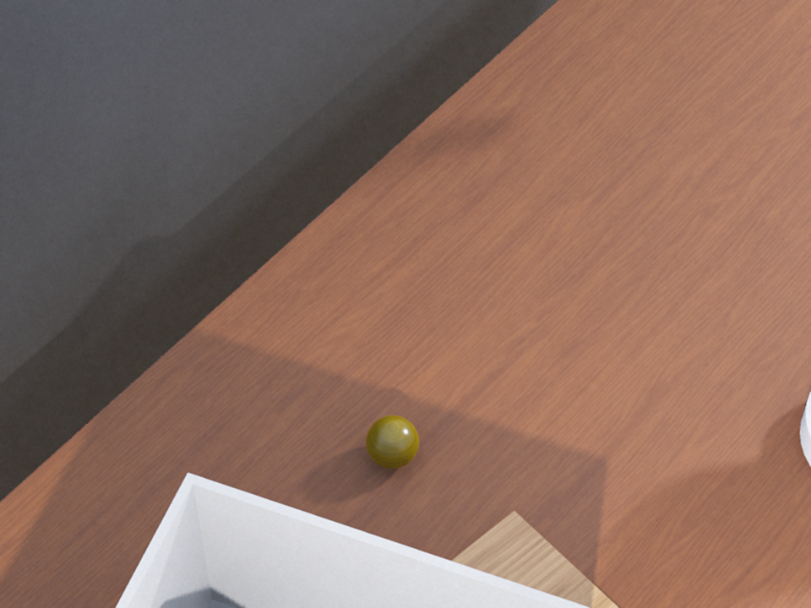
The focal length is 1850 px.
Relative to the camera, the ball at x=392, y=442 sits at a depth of 1.47m.
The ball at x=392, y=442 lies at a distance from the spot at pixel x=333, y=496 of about 0.07m.
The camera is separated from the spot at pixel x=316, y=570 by 1.32m.
